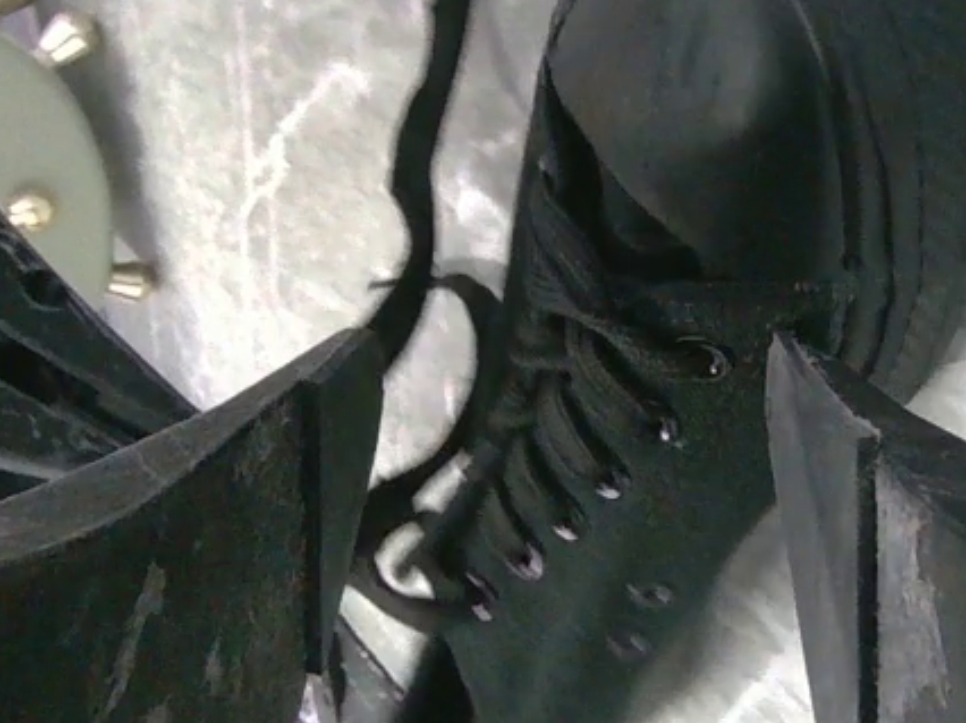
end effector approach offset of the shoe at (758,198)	0.9 centimetres.
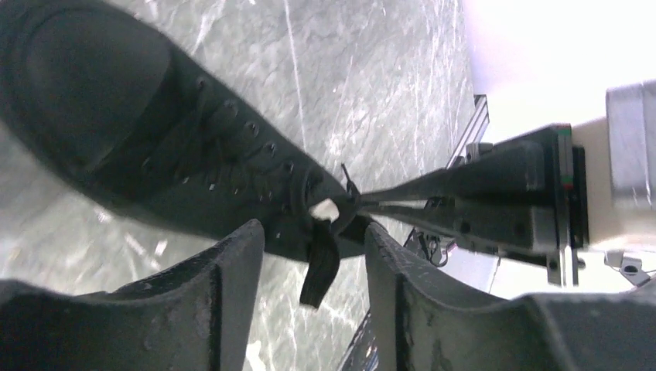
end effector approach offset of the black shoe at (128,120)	3.2 centimetres.
